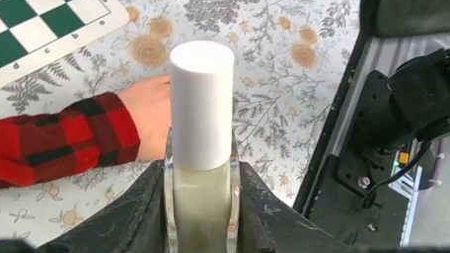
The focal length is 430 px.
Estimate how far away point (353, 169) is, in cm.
52.1
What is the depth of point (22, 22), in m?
0.465
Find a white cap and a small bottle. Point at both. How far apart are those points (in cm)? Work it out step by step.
White cap: pixel (201, 58), depth ~ 9.9 cm
Small bottle: pixel (201, 184), depth ~ 11.3 cm
Gap across the image ~ 3.1 cm
Depth gap = 11.3 - 9.9 = 1.4 cm
Straight-line distance = sqrt(gap across the image**2 + depth gap**2) = sqrt(3.1**2 + 1.4**2) = 3.4 cm
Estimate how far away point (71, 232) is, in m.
0.086
